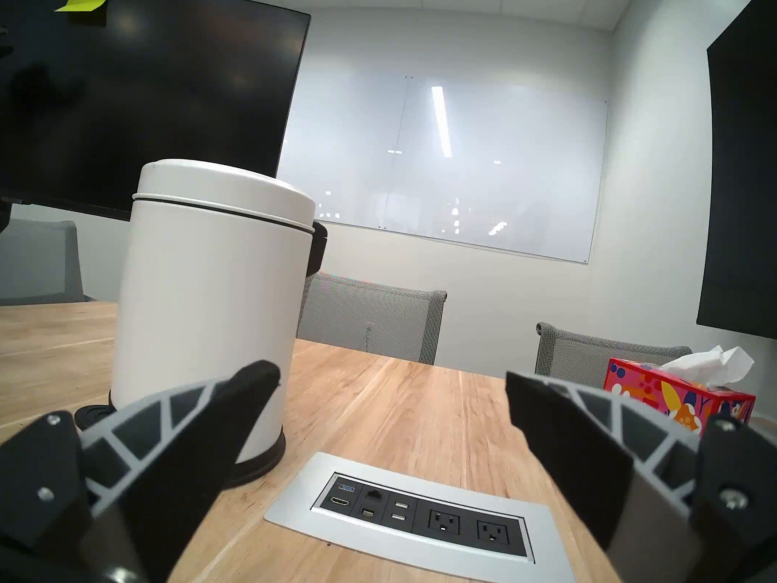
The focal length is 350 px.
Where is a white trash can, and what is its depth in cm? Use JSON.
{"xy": [220, 238], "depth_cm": 26.4}
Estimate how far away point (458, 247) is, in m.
2.53
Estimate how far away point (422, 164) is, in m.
2.59
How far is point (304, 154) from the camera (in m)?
2.76
